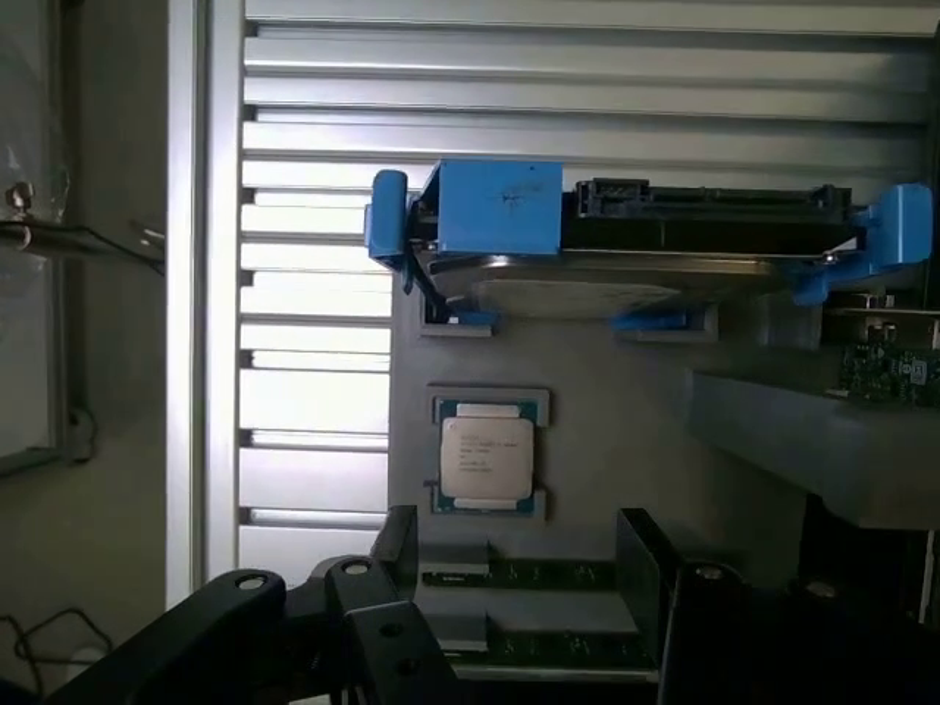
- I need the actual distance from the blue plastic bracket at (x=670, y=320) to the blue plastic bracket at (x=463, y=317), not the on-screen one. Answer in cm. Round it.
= 9
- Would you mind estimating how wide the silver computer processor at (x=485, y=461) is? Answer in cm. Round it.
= 4
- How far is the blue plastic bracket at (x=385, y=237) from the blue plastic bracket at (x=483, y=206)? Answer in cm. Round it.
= 2
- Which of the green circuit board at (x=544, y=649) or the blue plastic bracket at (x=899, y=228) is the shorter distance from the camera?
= blue plastic bracket
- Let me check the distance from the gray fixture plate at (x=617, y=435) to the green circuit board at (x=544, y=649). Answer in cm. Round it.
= 11
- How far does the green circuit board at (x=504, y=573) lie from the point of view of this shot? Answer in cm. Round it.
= 27
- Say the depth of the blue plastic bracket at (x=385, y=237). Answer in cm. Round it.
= 12
